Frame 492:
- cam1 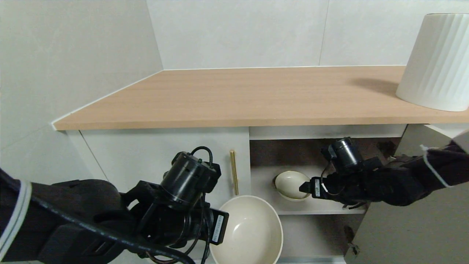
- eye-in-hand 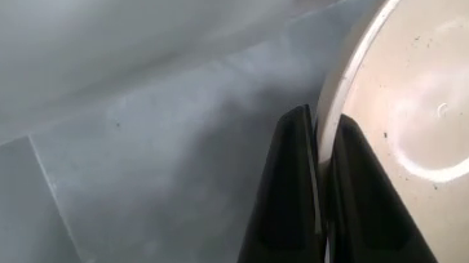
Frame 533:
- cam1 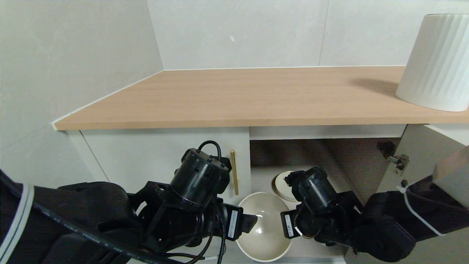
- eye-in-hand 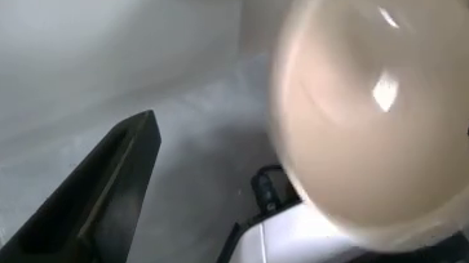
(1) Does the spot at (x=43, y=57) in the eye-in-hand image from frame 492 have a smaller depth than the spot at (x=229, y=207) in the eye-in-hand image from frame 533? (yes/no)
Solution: Yes.
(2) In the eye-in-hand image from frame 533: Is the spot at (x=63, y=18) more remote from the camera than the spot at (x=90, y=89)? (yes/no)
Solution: No.
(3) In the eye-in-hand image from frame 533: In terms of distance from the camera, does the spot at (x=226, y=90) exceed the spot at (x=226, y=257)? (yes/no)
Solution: Yes.
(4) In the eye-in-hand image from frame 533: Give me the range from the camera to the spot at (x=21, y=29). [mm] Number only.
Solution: 250
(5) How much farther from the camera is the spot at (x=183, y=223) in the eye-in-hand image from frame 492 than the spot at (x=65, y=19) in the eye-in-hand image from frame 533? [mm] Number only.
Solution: 449
